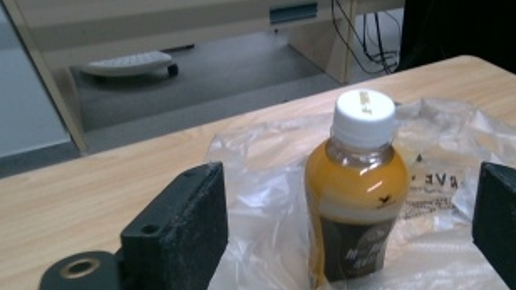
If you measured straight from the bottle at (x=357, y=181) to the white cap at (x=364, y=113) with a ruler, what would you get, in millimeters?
It comes to 35 millimeters.
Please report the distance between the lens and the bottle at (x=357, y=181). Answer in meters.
The depth is 0.182 meters.
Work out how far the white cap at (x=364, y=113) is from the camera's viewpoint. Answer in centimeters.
17.0 centimeters.
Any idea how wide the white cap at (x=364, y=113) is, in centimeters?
It's about 2.9 centimeters across.
